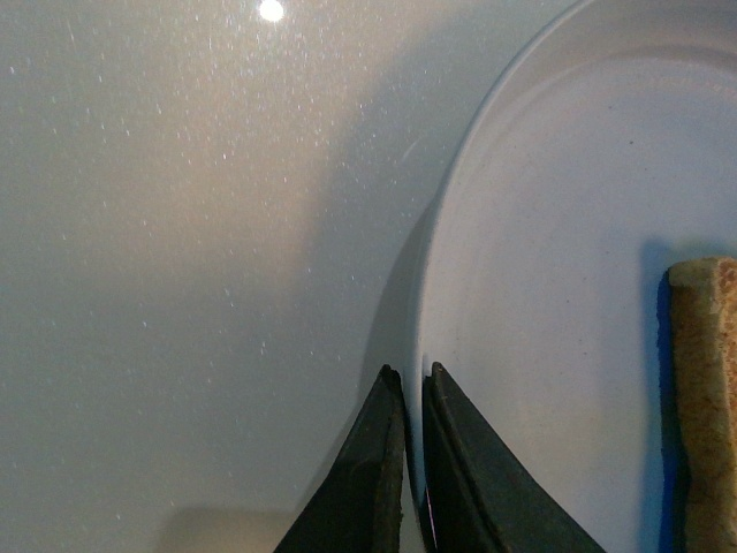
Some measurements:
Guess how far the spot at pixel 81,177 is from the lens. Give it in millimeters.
From the viewpoint of this photo, the spot at pixel 81,177 is 98 mm away.

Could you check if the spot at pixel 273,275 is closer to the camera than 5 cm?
Nope

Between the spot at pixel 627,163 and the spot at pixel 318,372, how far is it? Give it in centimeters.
Measured in 3D, the distance from the spot at pixel 318,372 to the spot at pixel 627,163 is 10.0 cm.

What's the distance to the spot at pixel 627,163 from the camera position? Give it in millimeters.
Along the camera's viewing axis, the spot at pixel 627,163 is 125 mm out.

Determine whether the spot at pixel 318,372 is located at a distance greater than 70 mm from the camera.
Yep

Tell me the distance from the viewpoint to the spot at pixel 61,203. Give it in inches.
The spot at pixel 61,203 appears at a camera distance of 3.8 in.

